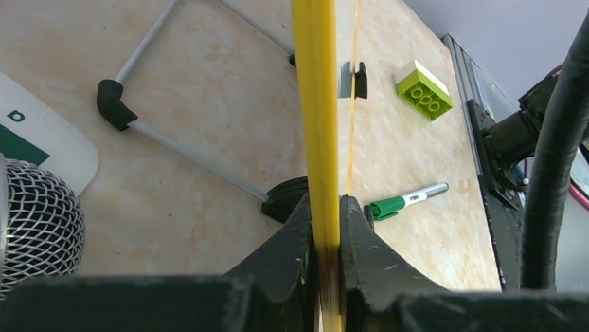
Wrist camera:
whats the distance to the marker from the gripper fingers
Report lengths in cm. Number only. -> 16.5
